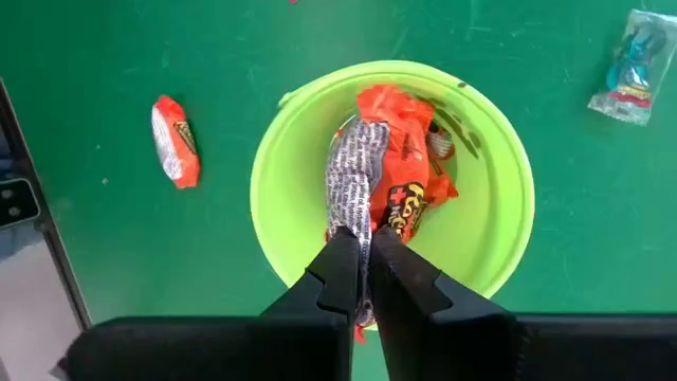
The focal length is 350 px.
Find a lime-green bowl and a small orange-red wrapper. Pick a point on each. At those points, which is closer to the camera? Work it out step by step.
Lime-green bowl: at (471, 238), depth: about 21.6 cm
Small orange-red wrapper: at (175, 142), depth: about 30.3 cm
Comparison: 21.6 < 30.3
Answer: lime-green bowl
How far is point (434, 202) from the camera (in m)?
0.263
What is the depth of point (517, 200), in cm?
17.5
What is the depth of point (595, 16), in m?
0.239
